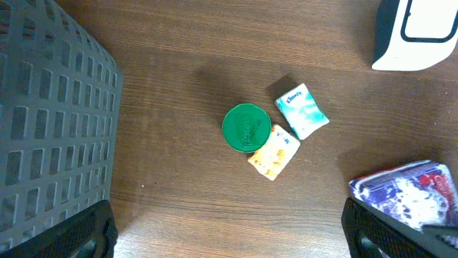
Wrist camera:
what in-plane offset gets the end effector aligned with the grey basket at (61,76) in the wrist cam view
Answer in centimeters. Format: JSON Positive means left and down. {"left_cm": 17.6, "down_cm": -1.7}
